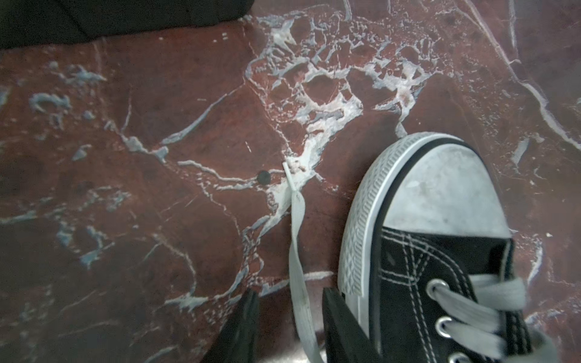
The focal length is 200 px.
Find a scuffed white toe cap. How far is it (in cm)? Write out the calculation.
Pixel: (444, 201)
Edge pixels: (446, 234), (453, 143)
Size in the image = √((453 − 446)² + (234 − 143)²) = 91 px
Physical size ≈ 4.5 cm
Distance = focal length × physical size / size in the image = 200 × 4.5 / 91 = 9.9 cm
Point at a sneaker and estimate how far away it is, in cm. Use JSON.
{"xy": [430, 288], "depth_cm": 9.5}
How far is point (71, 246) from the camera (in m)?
0.10
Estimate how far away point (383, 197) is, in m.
0.10
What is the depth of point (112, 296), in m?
0.10
